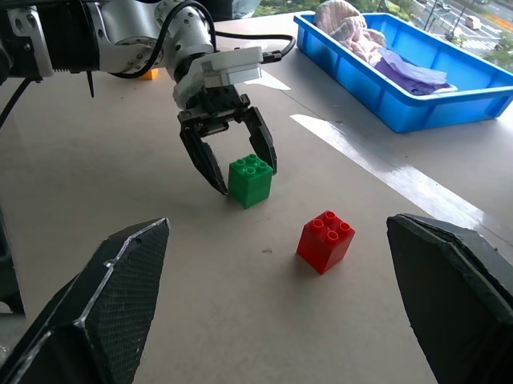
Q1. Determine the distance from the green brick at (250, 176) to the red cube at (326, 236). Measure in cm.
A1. About 8.5 cm, straight-line.

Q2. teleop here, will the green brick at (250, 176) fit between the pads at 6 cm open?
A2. yes

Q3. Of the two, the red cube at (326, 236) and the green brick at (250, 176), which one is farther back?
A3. The green brick is the farther one.

